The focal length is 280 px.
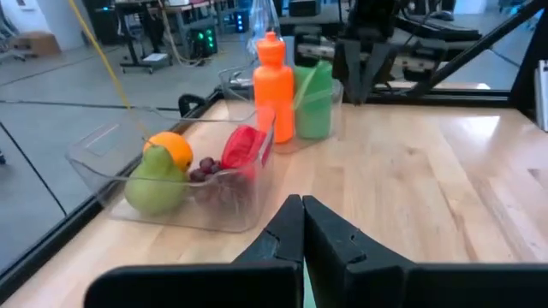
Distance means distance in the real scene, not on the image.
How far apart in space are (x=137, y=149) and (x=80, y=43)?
21.104ft

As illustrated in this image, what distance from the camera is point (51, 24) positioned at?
4878 millimetres

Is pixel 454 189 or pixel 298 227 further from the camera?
pixel 454 189

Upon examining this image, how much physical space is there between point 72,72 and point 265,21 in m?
5.209

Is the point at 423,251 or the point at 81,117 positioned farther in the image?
the point at 81,117

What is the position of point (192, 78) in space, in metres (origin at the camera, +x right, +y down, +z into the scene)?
(-1.121, -1.050, 3.687)

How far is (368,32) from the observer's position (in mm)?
339

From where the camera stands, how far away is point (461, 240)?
323 millimetres

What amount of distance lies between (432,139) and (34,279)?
0.632 meters

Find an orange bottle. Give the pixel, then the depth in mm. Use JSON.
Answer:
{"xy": [273, 85], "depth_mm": 471}

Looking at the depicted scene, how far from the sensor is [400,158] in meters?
0.476

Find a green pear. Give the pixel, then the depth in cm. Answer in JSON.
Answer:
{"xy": [154, 185], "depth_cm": 32.6}

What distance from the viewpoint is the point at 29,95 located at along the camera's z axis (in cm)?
353.3

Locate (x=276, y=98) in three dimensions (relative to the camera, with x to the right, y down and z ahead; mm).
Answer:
(0, -101, 482)

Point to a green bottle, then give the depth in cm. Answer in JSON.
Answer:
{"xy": [316, 97], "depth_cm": 48.7}

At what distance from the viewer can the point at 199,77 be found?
3.709 m

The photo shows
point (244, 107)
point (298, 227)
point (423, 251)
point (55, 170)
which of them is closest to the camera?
point (298, 227)

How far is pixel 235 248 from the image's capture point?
334 millimetres

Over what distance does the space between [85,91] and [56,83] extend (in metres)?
0.794

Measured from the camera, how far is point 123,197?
360 mm
